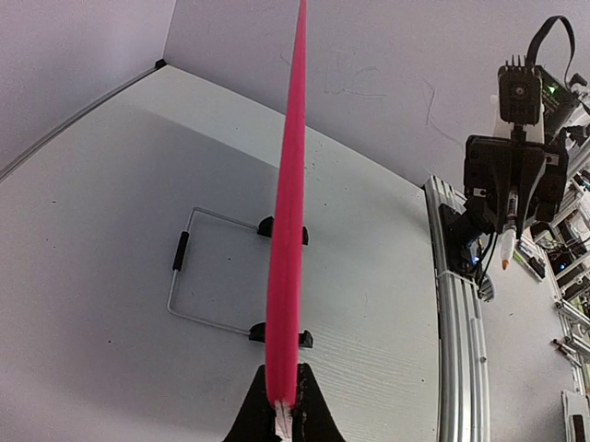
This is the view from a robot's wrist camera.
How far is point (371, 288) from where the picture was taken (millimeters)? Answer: 459mm
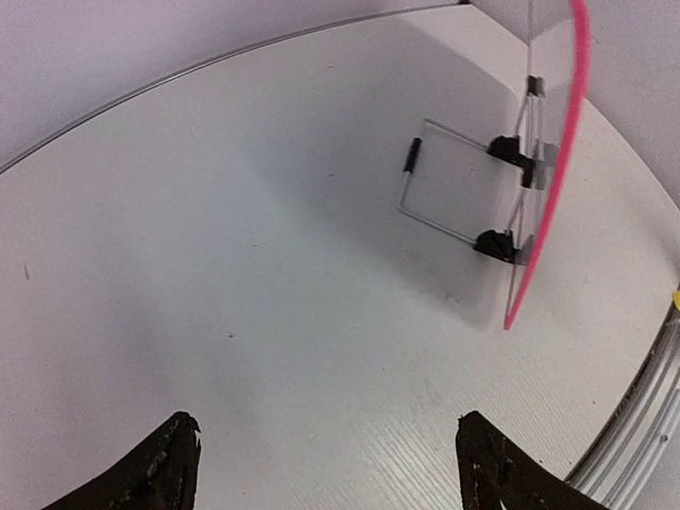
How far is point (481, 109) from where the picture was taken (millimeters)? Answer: 486mm
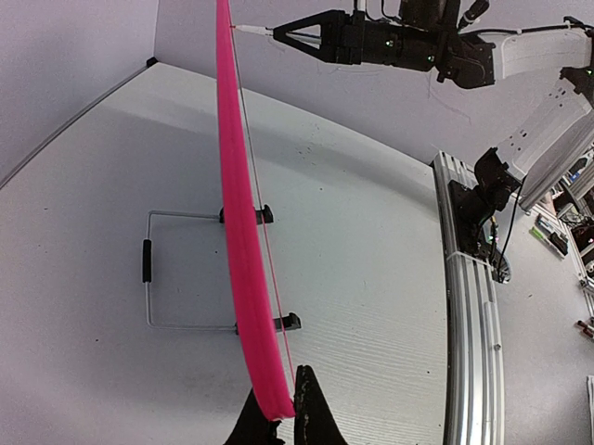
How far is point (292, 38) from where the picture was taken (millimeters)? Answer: 342mm
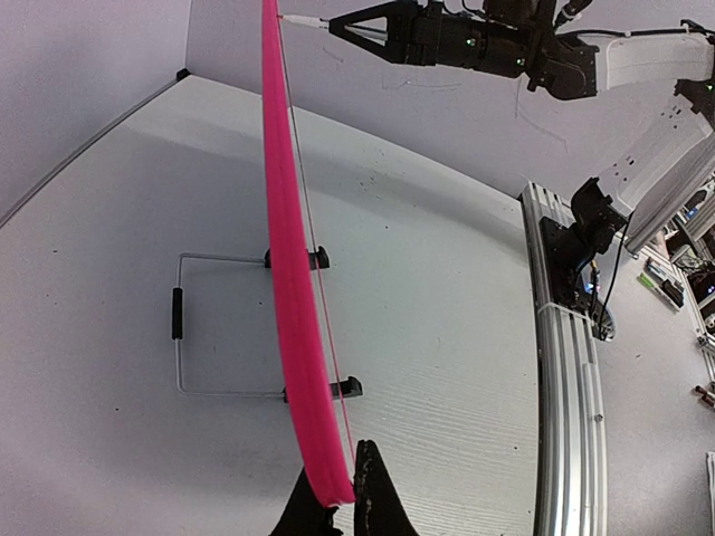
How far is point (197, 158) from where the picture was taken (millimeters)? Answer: 508mm
